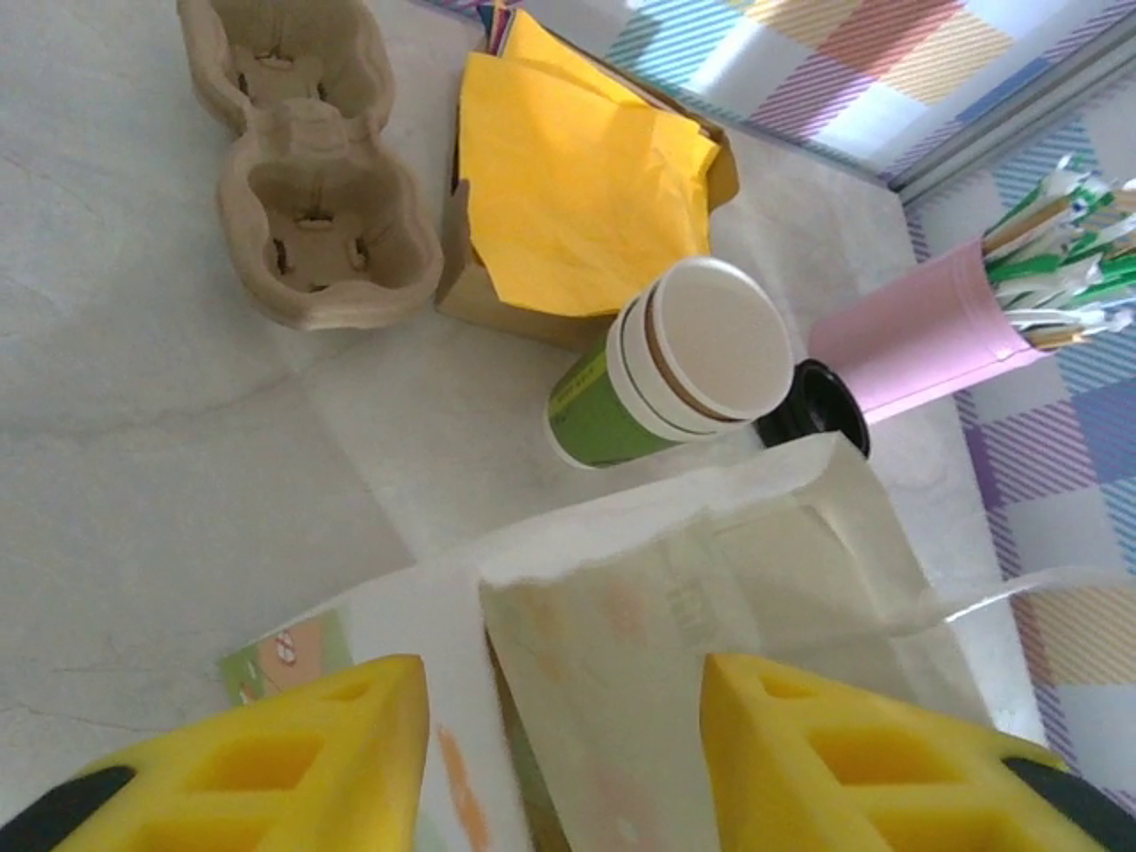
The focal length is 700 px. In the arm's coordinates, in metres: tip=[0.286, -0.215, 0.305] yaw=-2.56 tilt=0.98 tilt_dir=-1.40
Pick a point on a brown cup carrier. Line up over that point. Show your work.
Brown cup carrier: pixel (332, 240)
Going straight down, the gripper lands at: (238, 721)
Gap right in the image ≈ 0.004 m
Gap up in the image ≈ 0.252 m
Image right, in the arm's axes = (cos(yaw), sin(yaw)) = (cos(-2.56), sin(-2.56)) = (-0.836, -0.549)
Image up, in the arm's axes = (-sin(yaw), cos(yaw)) = (0.549, -0.836)
Move = gap right × image right + gap up × image up = 0.004 × (-0.836, -0.549) + 0.252 × (0.549, -0.836) = (0.135, -0.213) m
New position = tip + move = (0.286, -0.215) + (0.135, -0.213) = (0.421, -0.428) m
Distance to move = √(0.135² + (-0.213)²) = 0.252 m
Lined up already (within 0.02 m)? 0.252 ≥ 0.02, so no
